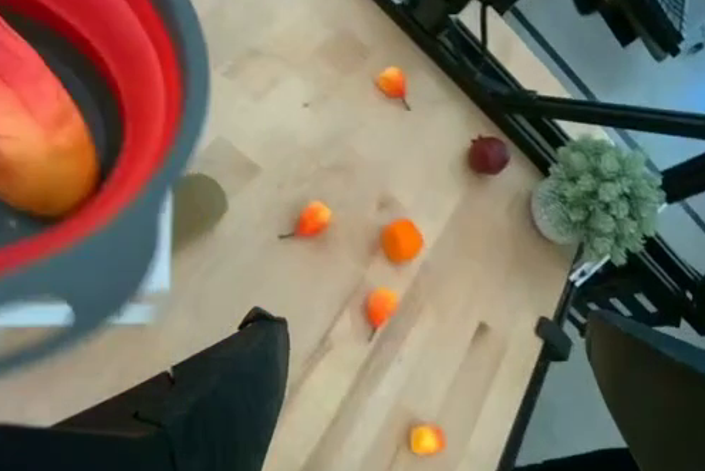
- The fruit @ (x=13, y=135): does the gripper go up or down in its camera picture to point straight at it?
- up
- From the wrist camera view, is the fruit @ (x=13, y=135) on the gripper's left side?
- yes
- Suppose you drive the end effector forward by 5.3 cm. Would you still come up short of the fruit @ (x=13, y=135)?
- yes
